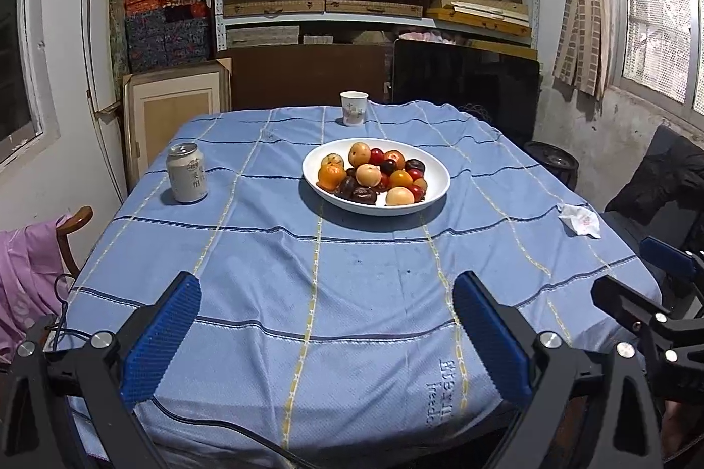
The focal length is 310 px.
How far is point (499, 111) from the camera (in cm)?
162.9
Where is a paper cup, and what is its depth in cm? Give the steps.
Pixel: (355, 108)
Endpoints: (354, 91), (354, 125)
Span in pixels = 125 − 91 = 34 px
Physical span ≈ 9.1 cm
Depth = focal length × physical span / span in pixels = 310 × 9.1 / 34 = 83.0 cm
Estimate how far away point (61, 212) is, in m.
1.05
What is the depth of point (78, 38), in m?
1.02
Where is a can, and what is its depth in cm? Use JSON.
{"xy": [187, 172], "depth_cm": 46.7}
